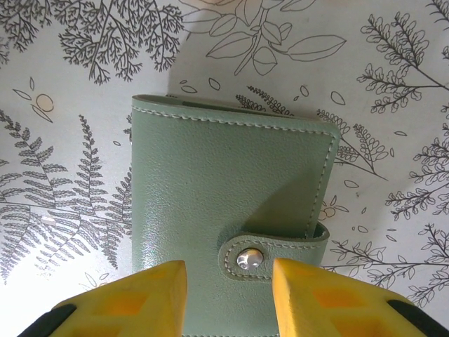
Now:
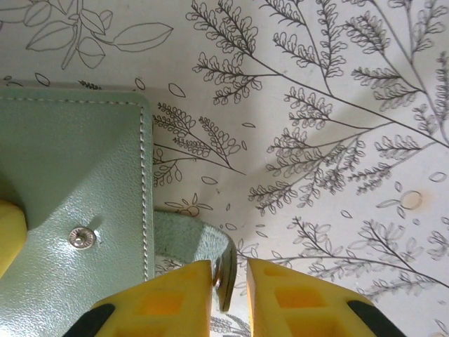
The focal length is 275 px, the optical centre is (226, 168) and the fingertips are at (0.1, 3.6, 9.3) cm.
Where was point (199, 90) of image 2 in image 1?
[359, 99]
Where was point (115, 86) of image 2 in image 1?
[280, 92]
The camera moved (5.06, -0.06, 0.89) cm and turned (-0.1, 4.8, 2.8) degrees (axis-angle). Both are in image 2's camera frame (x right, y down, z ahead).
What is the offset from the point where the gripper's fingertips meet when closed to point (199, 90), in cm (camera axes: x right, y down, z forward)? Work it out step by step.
Same point in image 1: (359, 99)
Lens distortion: small
With the camera's turn undone = (359, 99) rotated by (0.1, -4.8, -2.8) degrees = (328, 95)
Disparity in x = 328 − 199 = 129 px
Pixels from centre = 328 − 226 = 102 px
Depth = (focal length × move right − pixels from centre × move ahead) ÷ disparity = (275 × 5.06 − 102 × 0.89) ÷ 129 = (1391.5 − 90.78) ÷ 129 = 1300.72 ÷ 129 = 10.1 cm
Right of the camera = (x − centre x) × depth ÷ focal length = (199 − 226) × 10.1 ÷ 275 = -1.0 cm
Down from the camera = (y − centre y) × depth ÷ focal length = (90 − 168) × 10.1 ÷ 275 = -2.9 cm
Offset = (right, down, depth) − fingertips = (-1.0, -2.9, 10.1) − (0.1, 3.6, 9.3) = (-1.1, -6.5, 0.8) cm
Would the fingertips close on that exact spot? no
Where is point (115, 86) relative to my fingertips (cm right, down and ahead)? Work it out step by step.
Same point in image 1: (280, 92)
Lens distortion: small
With the camera's turn undone = (280, 92) rotated by (0.1, -4.8, -2.8) degrees = (253, 90)
Disparity in x = 253 − 115 = 138 px
Pixels from centre = 253 − 226 = 27 px
Depth = (focal length × move right − pixels from centre × move ahead) ÷ disparity = (275 × 5.06 − 27 × 0.89) ÷ 138 = (1391.5 − 24.03) ÷ 138 = 1367.47 ÷ 138 = 9.9 cm
Right of the camera = (x − centre x) × depth ÷ focal length = (115 − 226) × 9.9 ÷ 275 = -4.0 cm
Down from the camera = (y − centre y) × depth ÷ focal length = (86 − 168) × 9.9 ÷ 275 = -3.0 cm
Offset = (right, down, depth) − fingertips = (-4.0, -3.0, 9.9) − (0.1, 3.6, 9.3) = (-4.1, -6.6, 0.6) cm
Would the fingertips close on that exact spot? no
